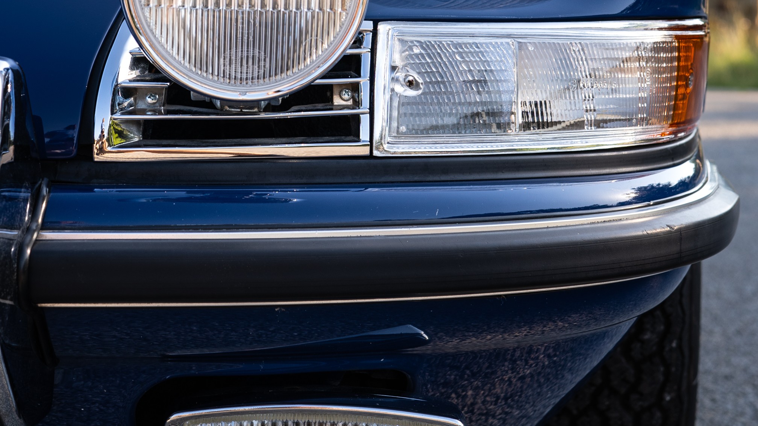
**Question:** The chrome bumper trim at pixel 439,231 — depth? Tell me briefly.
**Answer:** The depth is 102.2 cm.

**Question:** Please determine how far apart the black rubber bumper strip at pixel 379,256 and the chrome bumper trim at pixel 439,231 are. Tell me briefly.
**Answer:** It comes to 4.0 cm.

